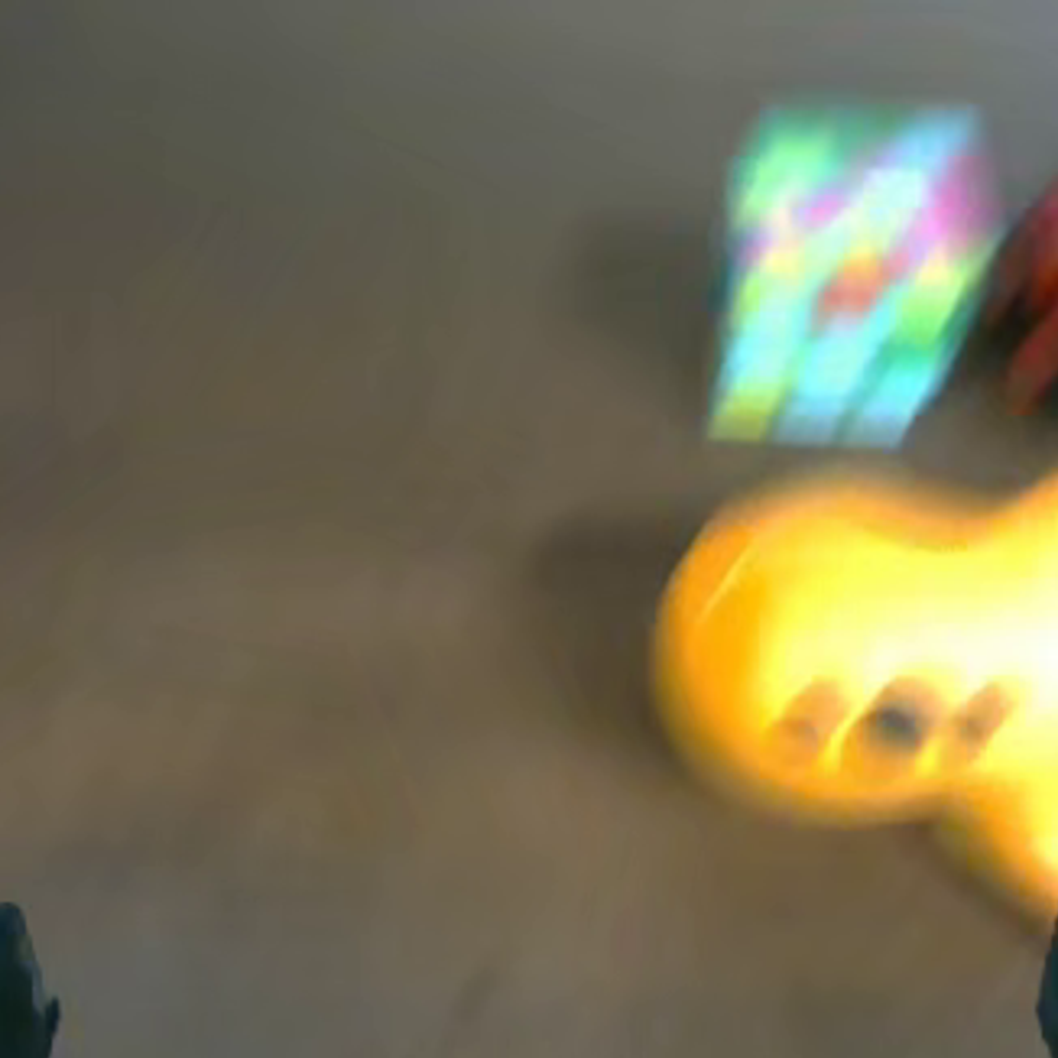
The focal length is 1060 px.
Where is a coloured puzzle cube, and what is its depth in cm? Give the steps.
Location: (864, 212)
Opposite edges: (731, 265), (977, 286)
Size in pixels = sqrt((977 - 731)^2 + (286 - 265)^2) = 247 px
Real size: about 6.1 cm
Depth = focal length * real size / size in pixels = 1060 * 6.1 / 247 = 26.2 cm
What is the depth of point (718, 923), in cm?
21.2
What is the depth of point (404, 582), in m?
0.263
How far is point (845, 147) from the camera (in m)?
0.282
